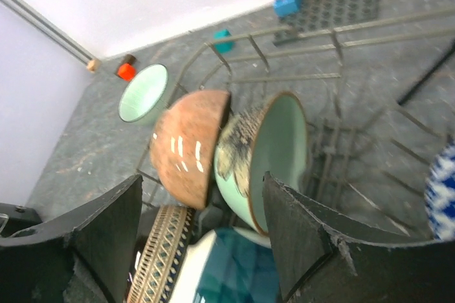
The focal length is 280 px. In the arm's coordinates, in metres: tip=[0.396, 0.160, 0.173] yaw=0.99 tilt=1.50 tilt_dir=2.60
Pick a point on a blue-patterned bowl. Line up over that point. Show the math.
Blue-patterned bowl: pixel (453, 190)
Spot straight below the gripper: (301, 247)
Offset right in the image ≈ 0.110 m
Offset up in the image ≈ -0.006 m (measured parallel to the ground, though from here the point appears above the landing spot)
Image right, in the arm's axes = (cos(yaw), sin(yaw)) = (cos(0.99), sin(0.99)) = (0.549, 0.836)
Image up, in the arm's axes = (-sin(yaw), cos(yaw)) = (-0.836, 0.549)
Move = offset right × image right + offset up × image up = 0.110 × (0.549, 0.836) + (-0.006) × (-0.836, 0.549) = (0.065, 0.089) m
Target = tip + move = (0.396, 0.160) + (0.065, 0.089) = (0.461, 0.249) m
Length of the move = √(0.065² + 0.089²) = 0.110 m
Lined up before moving (within 0.02 m)? 0.110 ≥ 0.02, so no
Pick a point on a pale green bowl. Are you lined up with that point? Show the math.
Pale green bowl: pixel (146, 94)
Spot straight below the gripper: (301, 247)
Offset right in the image ≈ -0.207 m
Offset up in the image ≈ 0.288 m
Image right, in the arm's axes = (cos(yaw), sin(yaw)) = (cos(0.99), sin(0.99)) = (0.549, 0.836)
Image up, in the arm's axes = (-sin(yaw), cos(yaw)) = (-0.836, 0.549)
Move = offset right × image right + offset up × image up = -0.207 × (0.549, 0.836) + 0.288 × (-0.836, 0.549) = (-0.354, -0.015) m
Target = tip + move = (0.396, 0.160) + (-0.354, -0.015) = (0.042, 0.145) m
Length of the move = √((-0.354)² + (-0.015)²) = 0.354 m
Lined up (within 0.02 m)? 0.354 ≥ 0.02, so no
